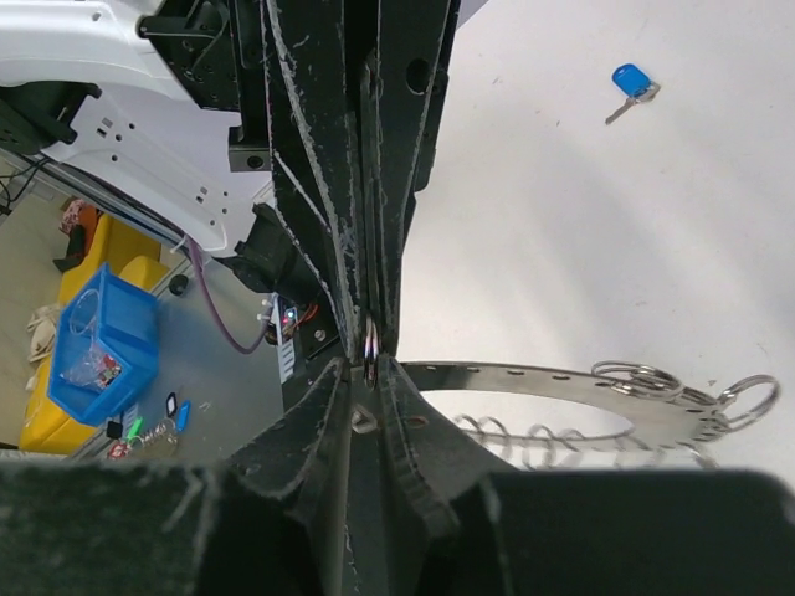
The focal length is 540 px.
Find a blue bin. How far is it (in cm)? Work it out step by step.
Location: (109, 316)
Opposite edges: (57, 405), (149, 294)
Size in pixels = sqrt((149 - 57)^2 + (405 - 294)^2) = 144 px
True size: about 24.3 cm
Distance = focal length * true size / size in pixels = 540 * 24.3 / 144 = 91.1 cm
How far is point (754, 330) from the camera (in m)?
0.348
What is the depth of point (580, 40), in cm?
57.3
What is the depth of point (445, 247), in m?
0.573
